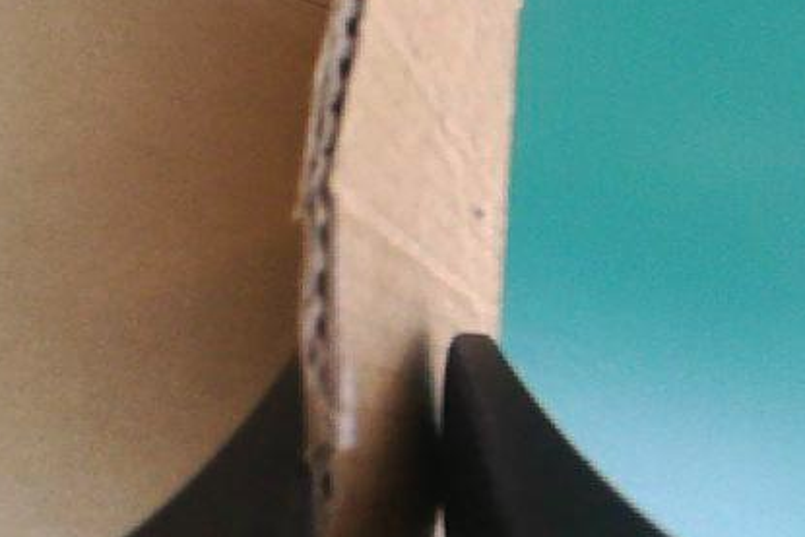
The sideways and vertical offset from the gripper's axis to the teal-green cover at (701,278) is 12 cm right and 10 cm down.
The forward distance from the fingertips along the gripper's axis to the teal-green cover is 22 cm.
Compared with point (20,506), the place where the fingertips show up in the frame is higher.
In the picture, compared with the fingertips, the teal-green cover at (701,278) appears higher.
